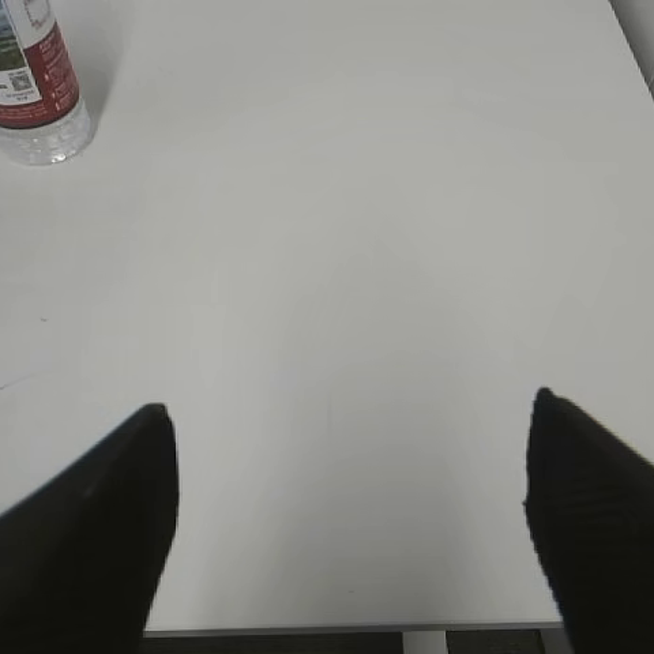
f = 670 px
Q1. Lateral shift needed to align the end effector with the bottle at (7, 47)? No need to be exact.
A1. 0.19 m to the left

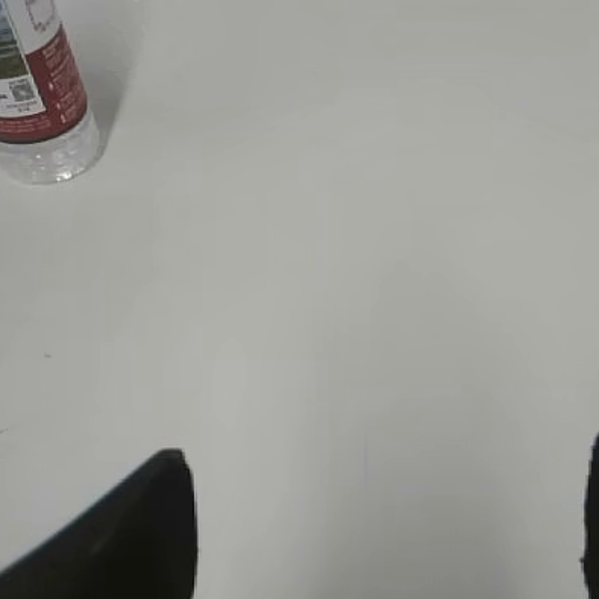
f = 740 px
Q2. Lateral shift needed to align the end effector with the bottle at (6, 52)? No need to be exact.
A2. 0.19 m to the left

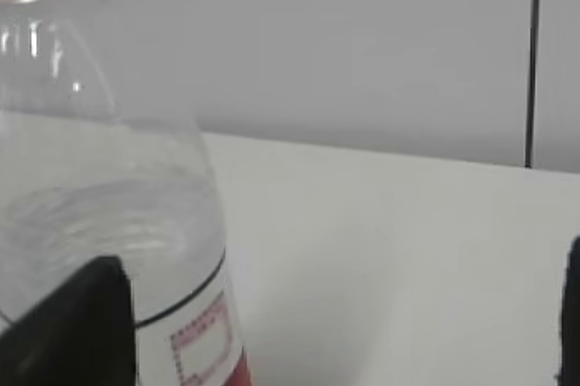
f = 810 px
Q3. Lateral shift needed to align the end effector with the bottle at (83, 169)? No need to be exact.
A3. 0.06 m to the left

